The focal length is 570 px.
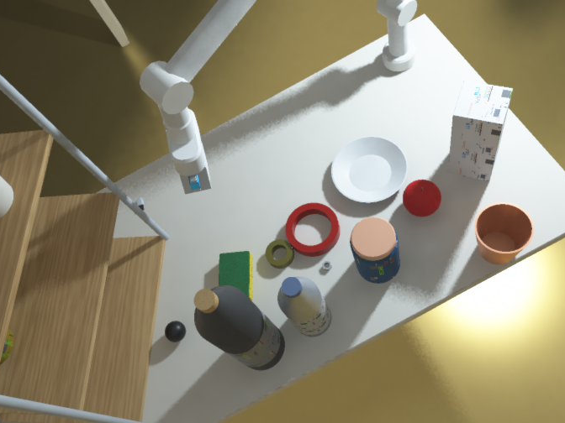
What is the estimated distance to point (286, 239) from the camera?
1.117 meters

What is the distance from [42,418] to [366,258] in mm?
679

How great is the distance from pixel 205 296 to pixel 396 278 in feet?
1.357

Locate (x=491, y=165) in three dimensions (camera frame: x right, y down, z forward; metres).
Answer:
(0.373, -0.082, 1.021)

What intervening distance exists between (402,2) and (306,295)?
582 mm

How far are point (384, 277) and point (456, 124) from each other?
289 millimetres

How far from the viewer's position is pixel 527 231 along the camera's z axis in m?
0.948

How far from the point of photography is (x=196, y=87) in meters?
2.240

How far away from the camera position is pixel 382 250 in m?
0.923

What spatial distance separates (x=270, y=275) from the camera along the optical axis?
1.093 meters

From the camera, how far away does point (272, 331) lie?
947 millimetres

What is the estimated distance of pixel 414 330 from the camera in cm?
167.2

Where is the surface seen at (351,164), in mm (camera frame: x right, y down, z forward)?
(140, -94, 1150)

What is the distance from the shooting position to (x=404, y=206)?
41.74 inches

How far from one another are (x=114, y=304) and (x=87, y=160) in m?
0.359

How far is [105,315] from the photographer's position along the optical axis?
44.17 inches

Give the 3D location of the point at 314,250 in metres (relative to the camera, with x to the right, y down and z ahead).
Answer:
(0.059, 0.074, 1.069)

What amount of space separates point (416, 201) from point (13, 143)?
670 millimetres
